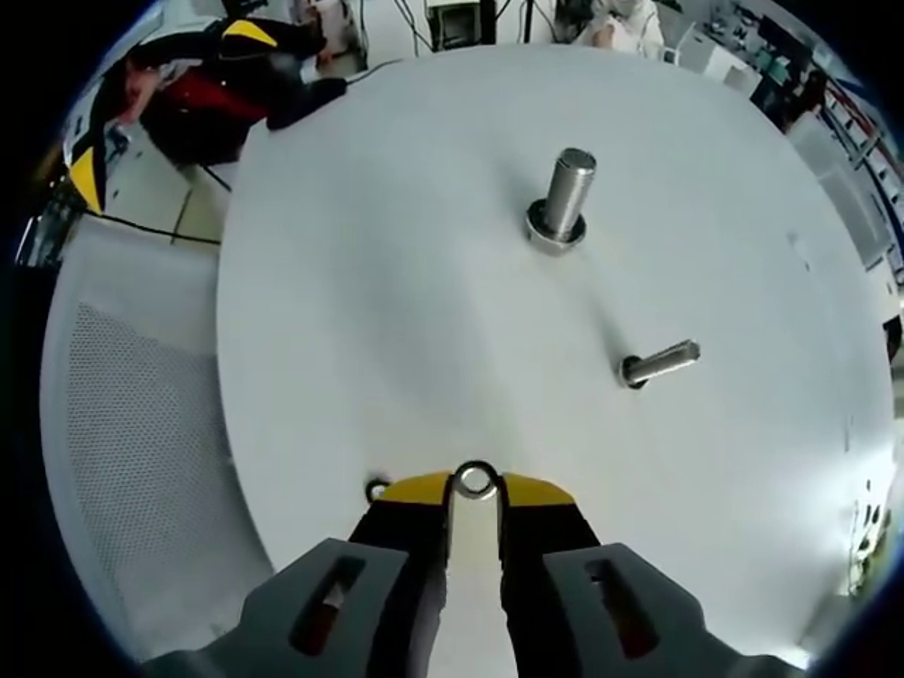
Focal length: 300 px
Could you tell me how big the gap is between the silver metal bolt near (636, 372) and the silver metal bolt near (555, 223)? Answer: About 67 mm.
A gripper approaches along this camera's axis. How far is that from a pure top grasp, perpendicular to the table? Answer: About 17°.
